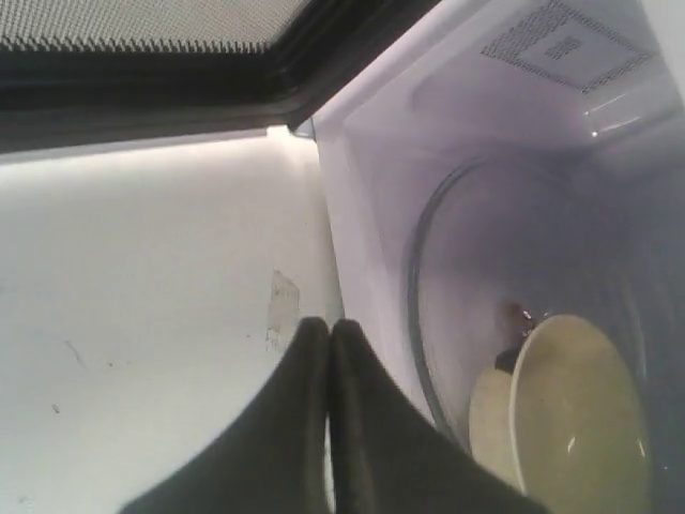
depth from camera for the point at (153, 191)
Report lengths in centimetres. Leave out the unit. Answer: 30
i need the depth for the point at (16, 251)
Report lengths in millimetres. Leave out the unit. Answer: 248
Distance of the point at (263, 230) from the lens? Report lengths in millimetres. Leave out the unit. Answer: 329
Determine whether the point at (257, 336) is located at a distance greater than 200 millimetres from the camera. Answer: yes
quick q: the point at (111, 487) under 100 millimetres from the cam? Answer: no
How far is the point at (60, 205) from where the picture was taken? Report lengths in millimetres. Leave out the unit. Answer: 267
